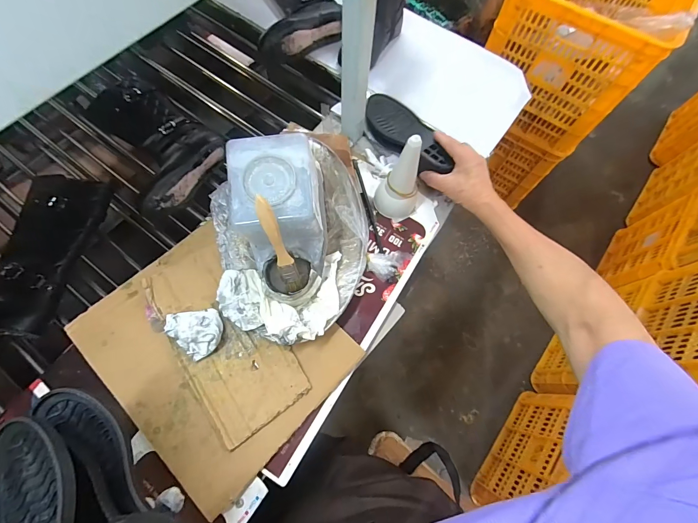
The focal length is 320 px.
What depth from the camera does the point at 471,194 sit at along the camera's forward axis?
45.9 cm

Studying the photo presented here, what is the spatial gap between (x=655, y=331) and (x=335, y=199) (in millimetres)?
897

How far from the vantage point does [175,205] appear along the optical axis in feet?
1.788

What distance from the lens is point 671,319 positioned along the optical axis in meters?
0.791

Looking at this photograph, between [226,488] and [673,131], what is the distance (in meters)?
2.330

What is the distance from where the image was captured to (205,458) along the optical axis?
0.383 meters

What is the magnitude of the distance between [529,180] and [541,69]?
17.12 inches

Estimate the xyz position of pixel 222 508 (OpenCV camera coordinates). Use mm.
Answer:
(-148, 288, 371)

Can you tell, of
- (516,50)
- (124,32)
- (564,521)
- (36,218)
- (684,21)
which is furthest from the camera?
(516,50)

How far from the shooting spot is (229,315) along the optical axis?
42.9 cm

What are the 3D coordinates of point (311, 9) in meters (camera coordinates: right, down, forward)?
(-0.074, -0.498, 0.632)

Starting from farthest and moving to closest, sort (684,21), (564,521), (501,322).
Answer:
(501,322), (684,21), (564,521)

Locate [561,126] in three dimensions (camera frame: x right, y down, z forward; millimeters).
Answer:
(681, -431, 1019)

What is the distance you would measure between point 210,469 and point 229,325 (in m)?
0.172

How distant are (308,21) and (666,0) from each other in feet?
4.310

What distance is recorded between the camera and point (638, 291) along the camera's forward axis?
0.977 m

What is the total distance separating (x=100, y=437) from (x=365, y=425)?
40.35 inches

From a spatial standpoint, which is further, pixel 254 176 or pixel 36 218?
pixel 36 218

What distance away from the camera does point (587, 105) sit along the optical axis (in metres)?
0.936

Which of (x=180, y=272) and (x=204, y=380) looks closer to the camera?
(x=204, y=380)

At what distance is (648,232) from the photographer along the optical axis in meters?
1.191

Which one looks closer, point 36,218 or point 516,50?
point 36,218

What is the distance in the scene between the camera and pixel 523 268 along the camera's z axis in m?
0.404
